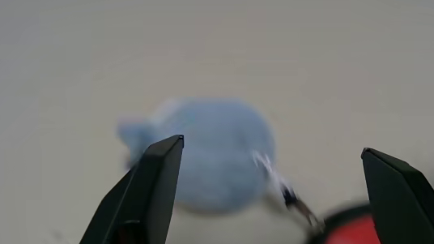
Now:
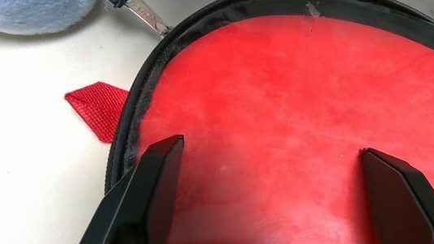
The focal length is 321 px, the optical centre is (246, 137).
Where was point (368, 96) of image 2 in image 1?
out of view
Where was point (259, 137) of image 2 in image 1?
out of view
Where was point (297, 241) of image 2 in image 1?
out of view
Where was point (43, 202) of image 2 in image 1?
out of view
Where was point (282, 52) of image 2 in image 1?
out of view
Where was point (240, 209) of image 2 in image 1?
out of view
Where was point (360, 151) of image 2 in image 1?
out of view
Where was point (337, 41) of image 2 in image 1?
out of view
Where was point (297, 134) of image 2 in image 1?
out of view
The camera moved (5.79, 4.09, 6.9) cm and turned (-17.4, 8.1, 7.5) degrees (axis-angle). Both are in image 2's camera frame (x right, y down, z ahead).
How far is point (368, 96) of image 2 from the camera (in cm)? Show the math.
Same point in image 1: out of view, so can't triangulate
Depth by eye ~ 14.0 cm
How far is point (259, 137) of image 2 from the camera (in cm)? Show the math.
Same point in image 1: out of view, so can't triangulate
Depth by eye ~ 12.9 cm
